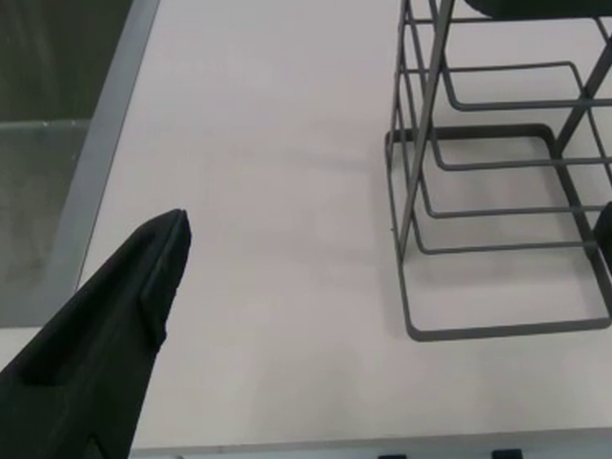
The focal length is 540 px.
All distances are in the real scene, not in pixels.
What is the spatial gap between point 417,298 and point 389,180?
9.2 centimetres

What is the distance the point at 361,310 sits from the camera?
0.304 metres

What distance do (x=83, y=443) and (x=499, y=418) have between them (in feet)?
0.760

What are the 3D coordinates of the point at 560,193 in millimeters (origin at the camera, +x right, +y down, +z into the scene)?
(169, -24, 342)

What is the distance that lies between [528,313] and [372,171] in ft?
0.460

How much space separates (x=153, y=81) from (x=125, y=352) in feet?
1.243

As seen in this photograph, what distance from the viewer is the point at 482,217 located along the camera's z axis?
1.103 ft

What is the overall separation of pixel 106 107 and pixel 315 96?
0.518 ft

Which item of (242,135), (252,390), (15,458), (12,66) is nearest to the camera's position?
(15,458)

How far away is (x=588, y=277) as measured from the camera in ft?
0.992

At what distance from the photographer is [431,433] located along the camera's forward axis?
259 millimetres

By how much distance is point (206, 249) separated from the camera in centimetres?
33.9

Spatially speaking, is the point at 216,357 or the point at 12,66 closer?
the point at 216,357

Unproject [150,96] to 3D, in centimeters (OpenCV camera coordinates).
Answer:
(-11.8, -10.2, 42.9)

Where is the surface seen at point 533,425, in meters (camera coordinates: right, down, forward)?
(0.115, 0.099, 0.256)

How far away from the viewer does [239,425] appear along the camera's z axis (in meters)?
0.272

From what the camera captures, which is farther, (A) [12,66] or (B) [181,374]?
(A) [12,66]

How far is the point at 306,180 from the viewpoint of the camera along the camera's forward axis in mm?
367

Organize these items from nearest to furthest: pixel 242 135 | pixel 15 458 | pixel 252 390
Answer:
pixel 15 458 < pixel 252 390 < pixel 242 135

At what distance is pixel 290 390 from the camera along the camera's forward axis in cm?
28.0

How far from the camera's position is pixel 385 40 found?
18.07 inches

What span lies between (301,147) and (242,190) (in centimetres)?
5.4
